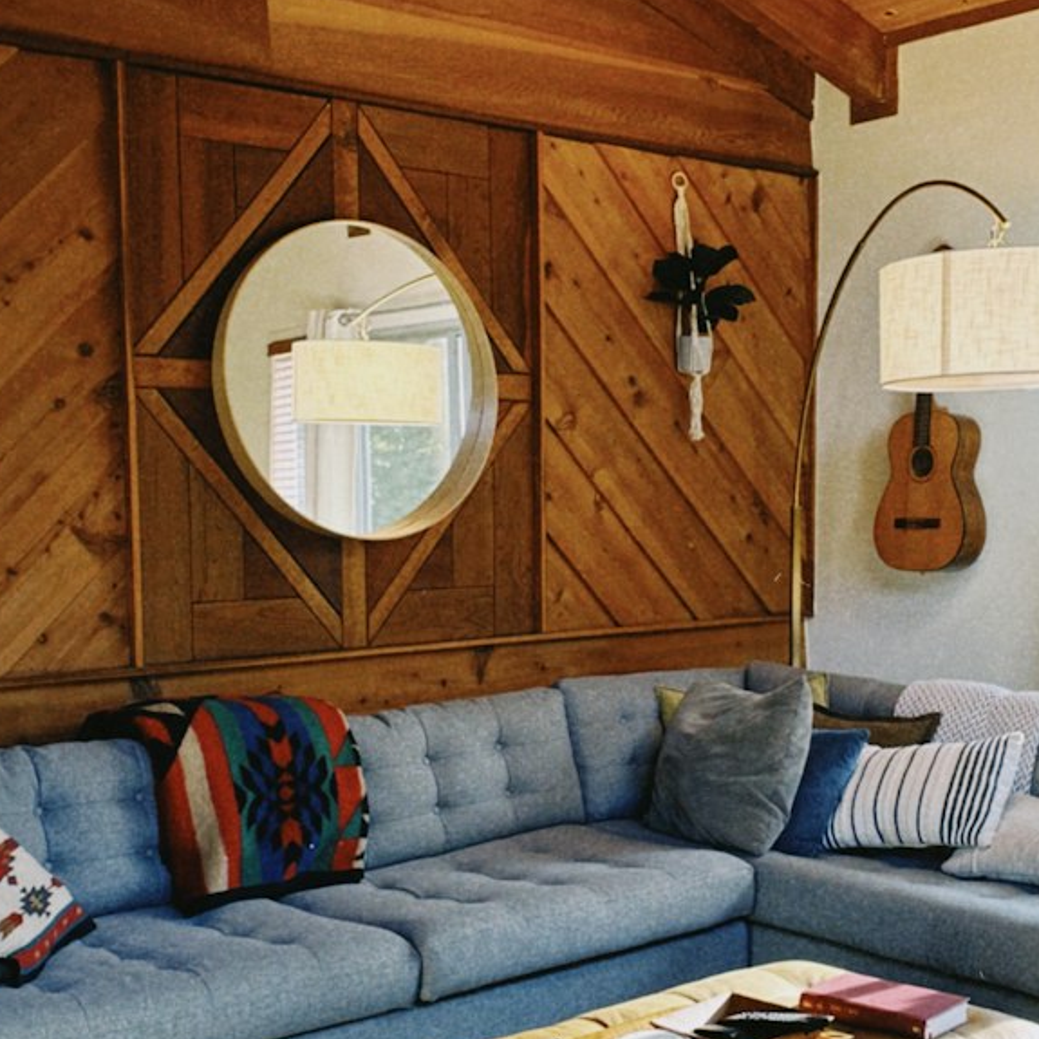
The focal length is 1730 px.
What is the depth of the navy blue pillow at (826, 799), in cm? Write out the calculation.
Edge pixels: (842, 729), (801, 856)
Real size ≈ 33.2 cm
Size in the image = √((842 - 801)² + (856 - 729)²) = 133 px
Depth = focal length × real size / size in the image = 1730 × 33.2 / 133 = 431.8 cm
